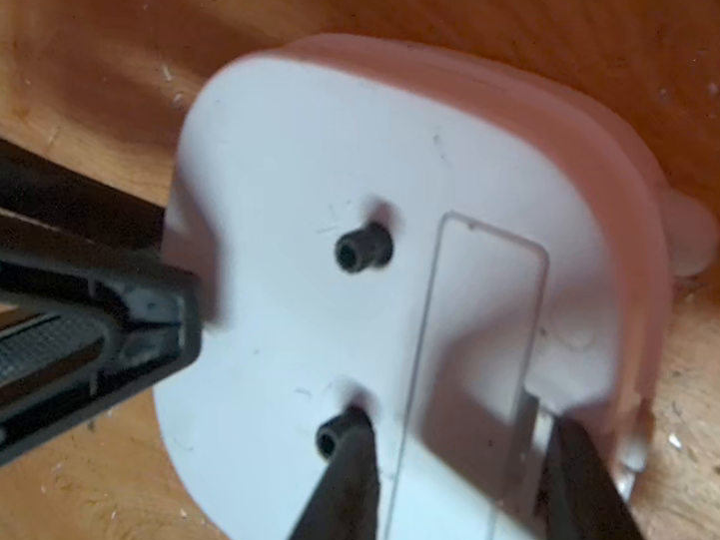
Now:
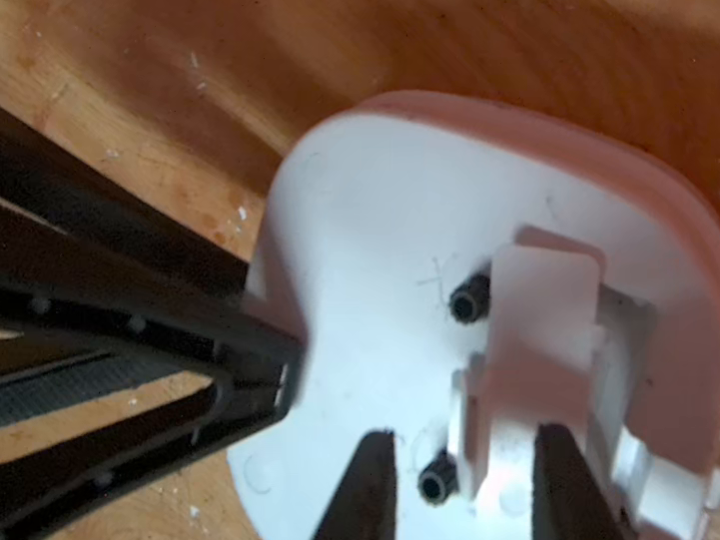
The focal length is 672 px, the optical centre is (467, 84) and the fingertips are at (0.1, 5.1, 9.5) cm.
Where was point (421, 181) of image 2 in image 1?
[318, 124]
